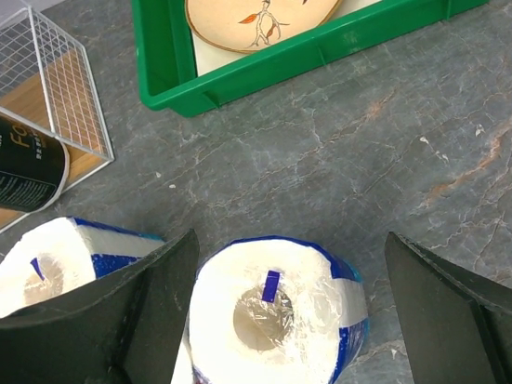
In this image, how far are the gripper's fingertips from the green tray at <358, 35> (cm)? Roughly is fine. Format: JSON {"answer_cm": 27}
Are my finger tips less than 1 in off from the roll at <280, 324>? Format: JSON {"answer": false}
